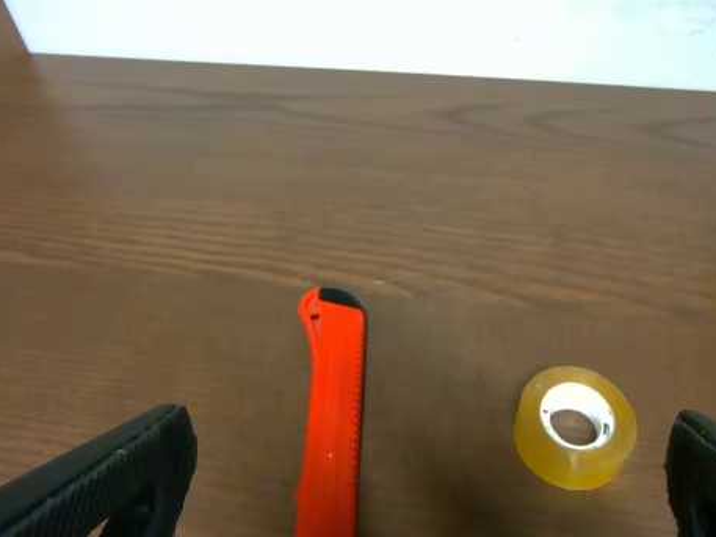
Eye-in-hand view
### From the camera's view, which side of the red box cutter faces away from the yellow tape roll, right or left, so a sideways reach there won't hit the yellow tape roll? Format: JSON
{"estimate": "left"}

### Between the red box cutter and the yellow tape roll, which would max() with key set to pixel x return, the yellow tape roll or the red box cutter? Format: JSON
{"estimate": "the yellow tape roll"}

